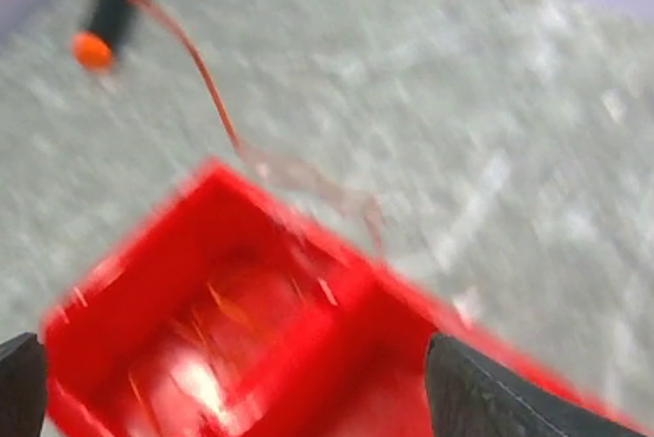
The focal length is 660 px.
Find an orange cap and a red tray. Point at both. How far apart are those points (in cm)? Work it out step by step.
Orange cap: at (95, 53), depth ≈ 57.2 cm
Red tray: at (236, 358), depth ≈ 42.0 cm
Offset across the image ≈ 27.5 cm
Depth offset = 57.2 - 42.0 = 15.2 cm
Straight-line distance = √(offset across the image² + depth offset²) = √(27.5² + 15.2²) = 31.4 cm
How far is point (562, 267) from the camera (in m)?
0.413
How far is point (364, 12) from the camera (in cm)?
56.5
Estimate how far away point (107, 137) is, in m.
0.546
